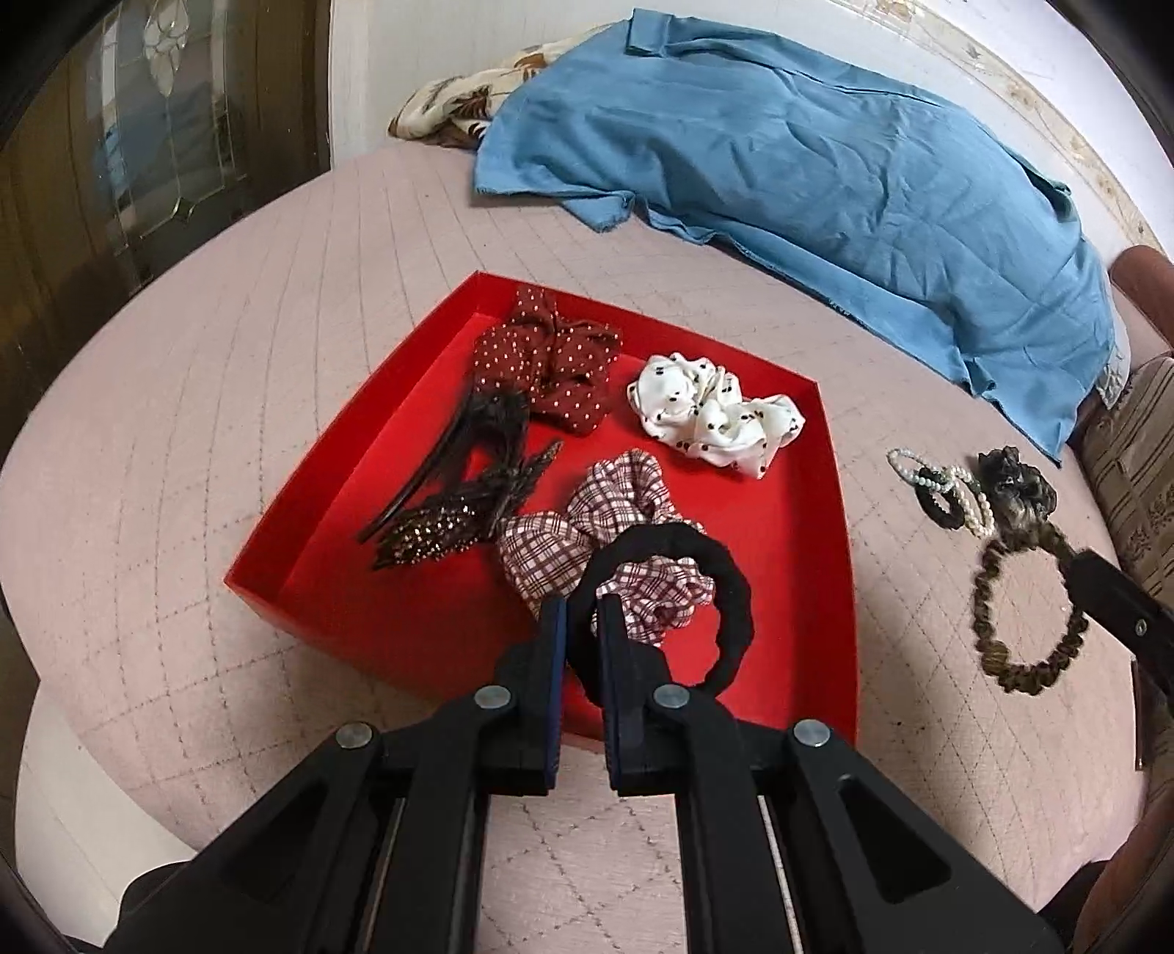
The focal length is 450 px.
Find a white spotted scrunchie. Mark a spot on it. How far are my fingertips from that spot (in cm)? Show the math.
Where the fingertips would meet: pixel (581, 610), depth ≈ 13.1 cm
White spotted scrunchie: pixel (716, 415), depth ≈ 20.9 cm
Ahead = object depth - fingertip depth = 20.9 - 13.1 = 7.8 cm
Right of the fingertips ≈ 6.5 cm
Down from the fingertips ≈ -7.2 cm
Straight-line distance = sqrt(ahead^2 + right^2 + down^2) = sqrt(7.8^2 + 6.5^2 + (-7.2)^2) = 12.4 cm
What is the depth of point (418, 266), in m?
0.32
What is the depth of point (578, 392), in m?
0.22
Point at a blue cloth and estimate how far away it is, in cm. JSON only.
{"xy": [844, 169], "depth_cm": 35.5}
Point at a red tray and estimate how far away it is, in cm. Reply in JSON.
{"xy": [830, 588], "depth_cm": 18.3}
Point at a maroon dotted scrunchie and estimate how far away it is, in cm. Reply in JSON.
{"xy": [547, 364], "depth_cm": 23.0}
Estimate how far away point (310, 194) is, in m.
0.42
